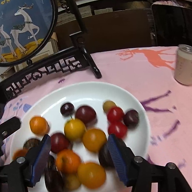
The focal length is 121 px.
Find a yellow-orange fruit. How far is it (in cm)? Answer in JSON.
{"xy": [75, 129], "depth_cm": 17.9}
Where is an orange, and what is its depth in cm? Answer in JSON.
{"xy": [38, 125], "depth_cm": 22.1}
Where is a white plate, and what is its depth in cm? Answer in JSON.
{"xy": [92, 89], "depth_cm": 26.8}
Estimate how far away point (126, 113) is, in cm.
18.0
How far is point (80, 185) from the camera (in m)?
0.138
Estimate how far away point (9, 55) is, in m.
0.309
